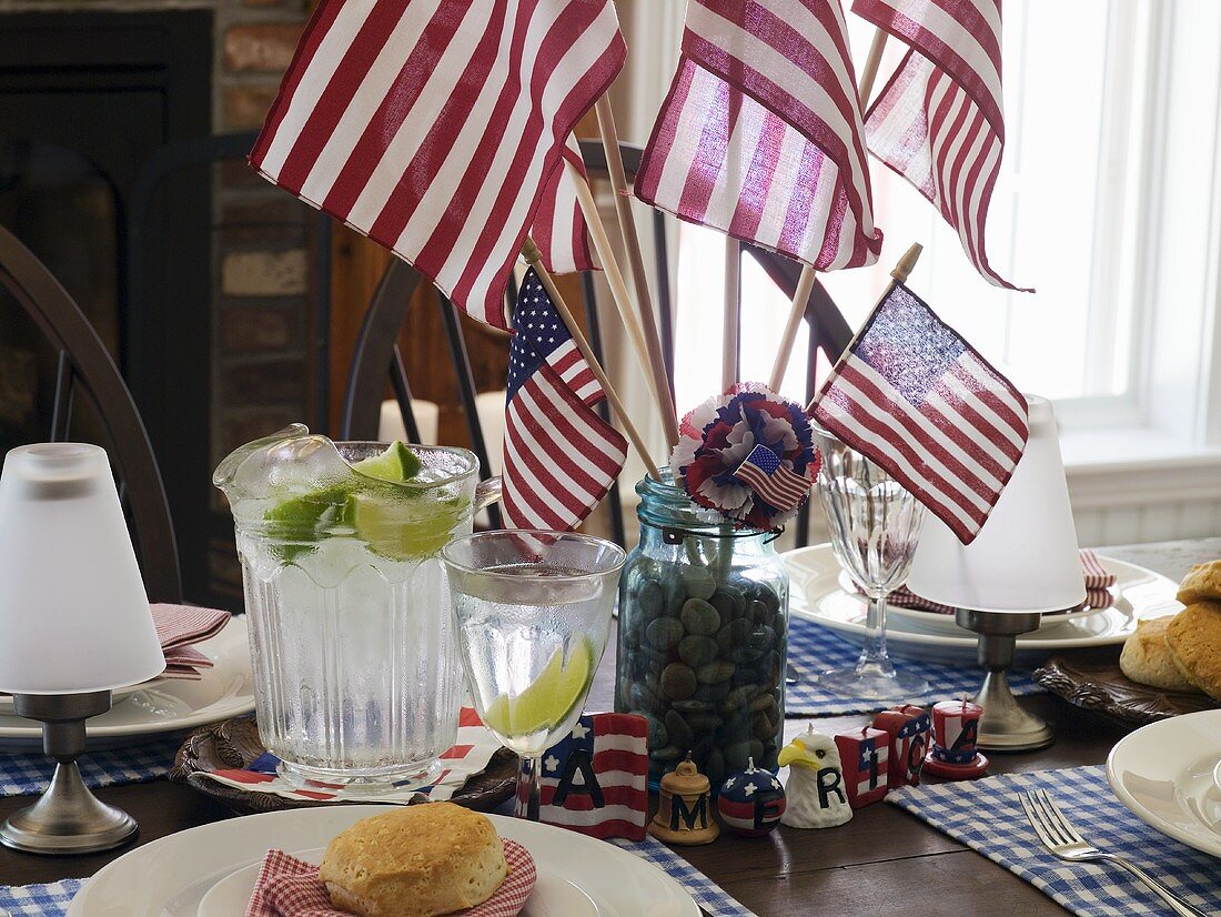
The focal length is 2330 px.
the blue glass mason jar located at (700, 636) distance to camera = 1382 mm
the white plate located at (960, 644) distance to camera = 1719 mm
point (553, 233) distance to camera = 1655 mm
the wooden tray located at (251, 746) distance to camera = 1457 mm
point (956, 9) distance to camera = 1483 mm
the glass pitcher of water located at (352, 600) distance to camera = 1388 mm
